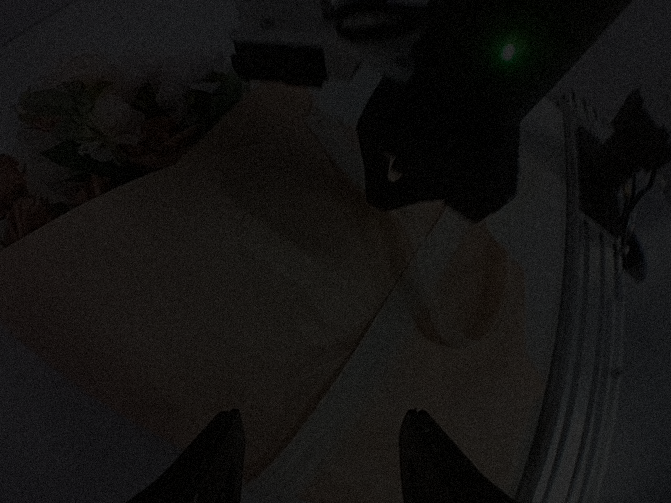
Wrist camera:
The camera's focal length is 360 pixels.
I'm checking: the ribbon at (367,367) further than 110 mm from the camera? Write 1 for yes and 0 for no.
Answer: 1
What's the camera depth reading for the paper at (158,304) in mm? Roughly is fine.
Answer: I'd say 177 mm.
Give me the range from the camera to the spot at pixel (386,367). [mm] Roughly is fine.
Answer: 196 mm or so.
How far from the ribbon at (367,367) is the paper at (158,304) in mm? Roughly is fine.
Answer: Around 121 mm, point to point.
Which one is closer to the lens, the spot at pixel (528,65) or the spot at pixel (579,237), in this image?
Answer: Should be the spot at pixel (528,65).
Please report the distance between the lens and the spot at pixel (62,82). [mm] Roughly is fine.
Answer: Depth: 175 mm.
